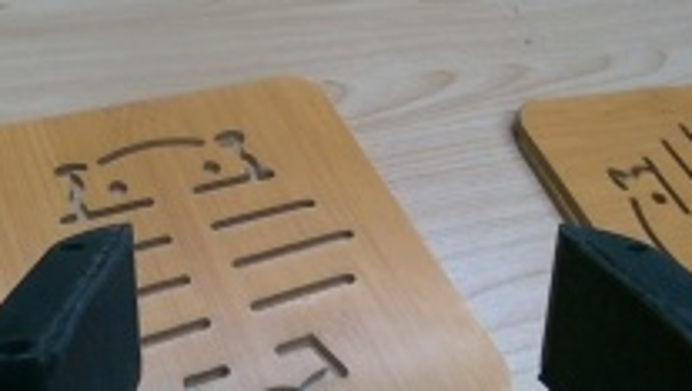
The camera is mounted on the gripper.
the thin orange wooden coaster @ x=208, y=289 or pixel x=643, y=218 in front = The thin orange wooden coaster @ x=208, y=289.
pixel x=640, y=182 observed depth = 279 mm.
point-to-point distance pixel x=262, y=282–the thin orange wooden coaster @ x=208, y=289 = 16 mm.
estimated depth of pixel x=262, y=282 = 210 mm.
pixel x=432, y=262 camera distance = 234 mm.
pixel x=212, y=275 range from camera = 207 mm.
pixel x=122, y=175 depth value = 221 mm.
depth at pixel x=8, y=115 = 228 mm.
